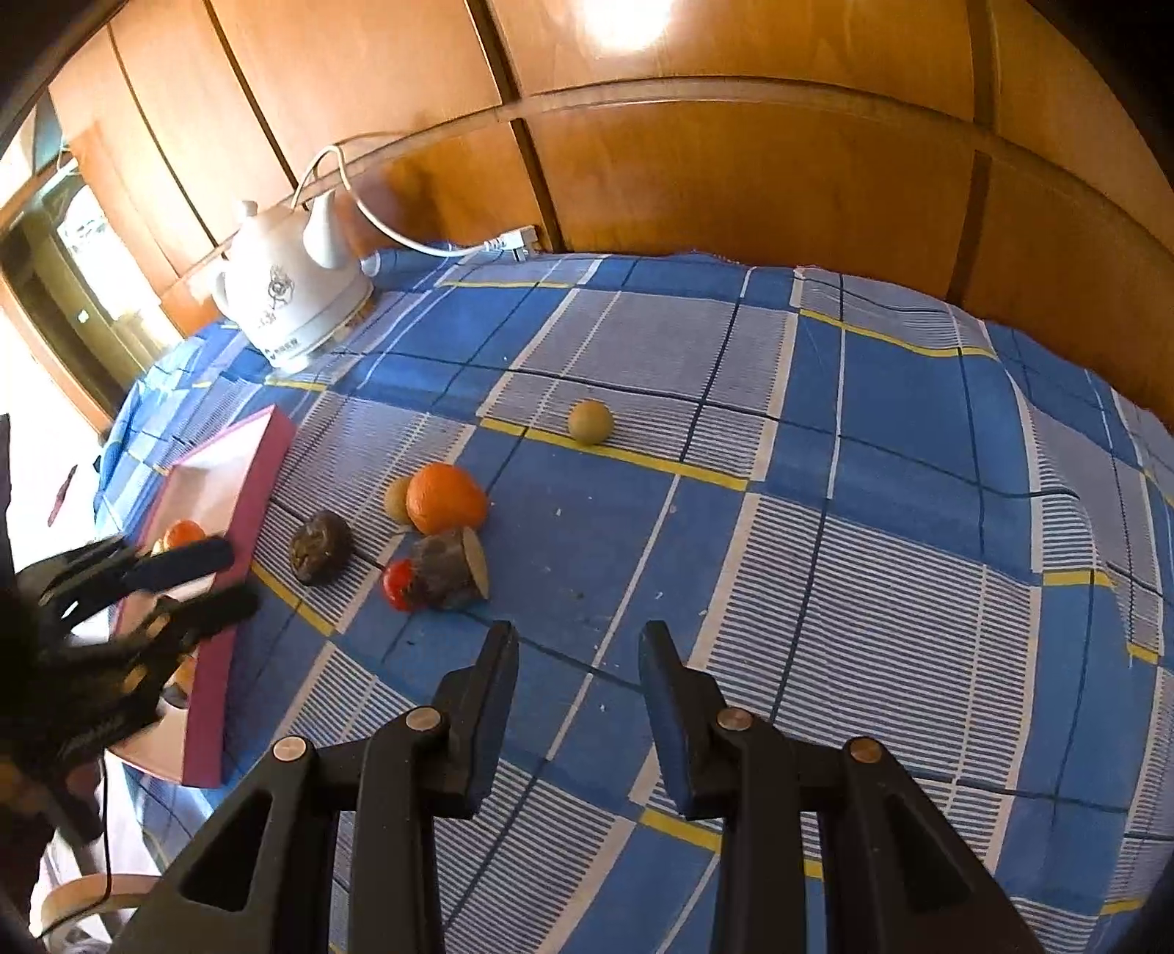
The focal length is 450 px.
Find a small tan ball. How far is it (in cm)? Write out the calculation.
Location: (588, 422)
Opposite edges: (567, 422), (613, 422)
Size in pixels = 613 − 567 = 46 px
True size ≈ 2.5 cm
Depth = focal length × true size ÷ size in pixels = 450 × 2.5 ÷ 46 = 24.5 cm
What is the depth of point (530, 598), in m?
0.207
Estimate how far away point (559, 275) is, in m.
0.357
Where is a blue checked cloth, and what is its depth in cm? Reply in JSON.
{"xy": [902, 525], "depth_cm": 17.8}
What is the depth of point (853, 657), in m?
0.157
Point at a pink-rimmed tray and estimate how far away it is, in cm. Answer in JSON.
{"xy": [218, 485], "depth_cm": 32.4}
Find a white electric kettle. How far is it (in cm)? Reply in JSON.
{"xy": [291, 282], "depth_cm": 32.9}
